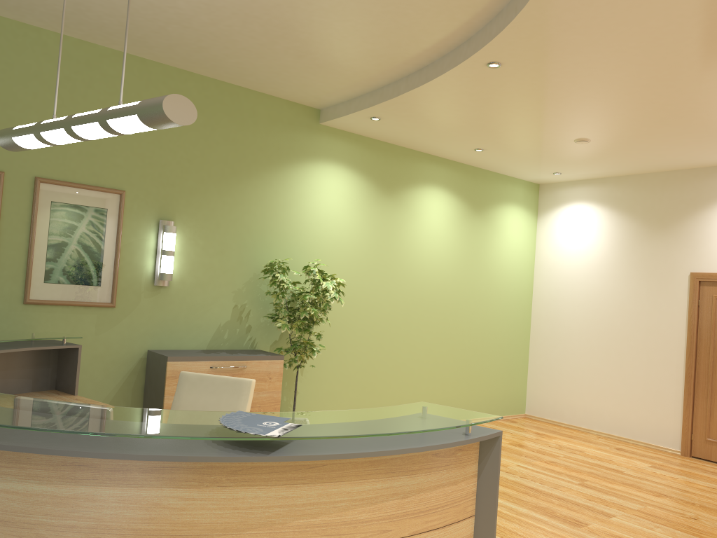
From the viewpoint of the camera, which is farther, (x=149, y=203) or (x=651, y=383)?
(x=651, y=383)

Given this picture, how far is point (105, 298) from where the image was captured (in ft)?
17.1

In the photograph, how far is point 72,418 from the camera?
2.03m

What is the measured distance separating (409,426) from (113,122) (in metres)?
1.82

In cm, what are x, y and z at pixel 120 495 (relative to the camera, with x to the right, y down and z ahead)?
(-74, 71, 195)

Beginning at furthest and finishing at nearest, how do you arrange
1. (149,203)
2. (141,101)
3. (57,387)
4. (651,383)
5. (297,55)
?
(651,383) > (149,203) > (297,55) > (57,387) > (141,101)

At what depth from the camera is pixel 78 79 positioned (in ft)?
16.6

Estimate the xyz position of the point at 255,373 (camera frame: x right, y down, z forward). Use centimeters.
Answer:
(-93, 93, 558)

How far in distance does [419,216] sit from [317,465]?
5611 mm

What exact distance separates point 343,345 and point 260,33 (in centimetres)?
341

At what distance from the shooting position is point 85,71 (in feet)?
16.7

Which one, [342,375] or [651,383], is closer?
[342,375]

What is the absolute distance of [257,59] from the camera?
205 inches

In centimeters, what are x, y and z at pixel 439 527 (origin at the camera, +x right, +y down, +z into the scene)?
(31, 100, 240)

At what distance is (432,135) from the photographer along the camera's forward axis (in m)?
6.70

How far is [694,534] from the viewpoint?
181 inches

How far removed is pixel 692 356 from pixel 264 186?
521 cm

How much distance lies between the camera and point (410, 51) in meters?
4.81

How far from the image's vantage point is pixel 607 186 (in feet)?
26.8

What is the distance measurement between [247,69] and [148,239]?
173cm

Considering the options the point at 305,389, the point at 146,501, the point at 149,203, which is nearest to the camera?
the point at 146,501

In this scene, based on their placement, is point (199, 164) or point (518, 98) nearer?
point (518, 98)

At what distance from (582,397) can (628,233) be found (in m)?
2.22
